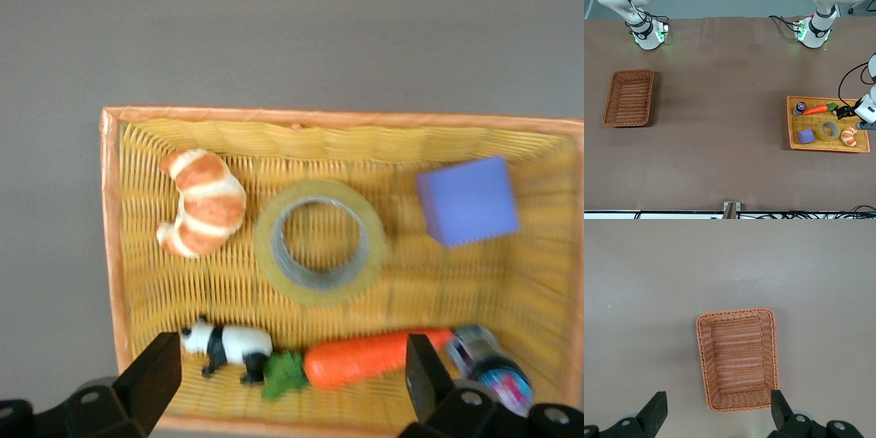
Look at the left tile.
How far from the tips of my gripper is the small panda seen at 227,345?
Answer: 22.3 cm
